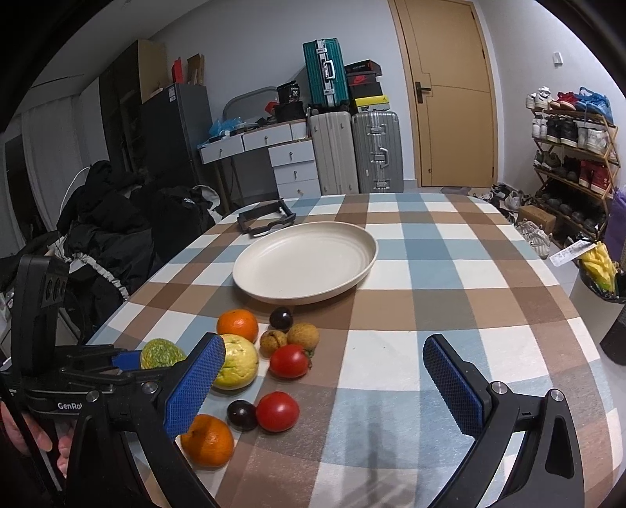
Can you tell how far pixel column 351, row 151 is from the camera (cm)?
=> 160.6cm.
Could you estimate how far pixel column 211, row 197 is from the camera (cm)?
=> 104.8cm.
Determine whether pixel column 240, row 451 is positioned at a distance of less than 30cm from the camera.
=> Yes.
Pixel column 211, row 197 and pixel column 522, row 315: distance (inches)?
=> 48.1in.
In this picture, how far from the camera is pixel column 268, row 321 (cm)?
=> 23.4cm.
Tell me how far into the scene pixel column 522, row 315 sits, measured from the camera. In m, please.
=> 0.189m.
